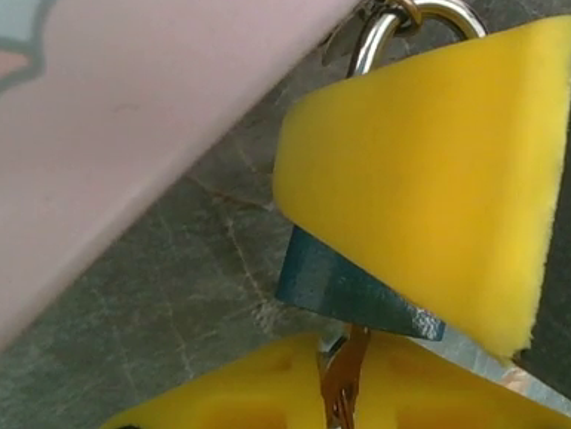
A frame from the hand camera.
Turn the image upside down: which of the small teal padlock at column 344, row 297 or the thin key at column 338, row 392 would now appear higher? the thin key
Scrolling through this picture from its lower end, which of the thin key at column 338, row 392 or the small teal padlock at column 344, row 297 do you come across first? the thin key
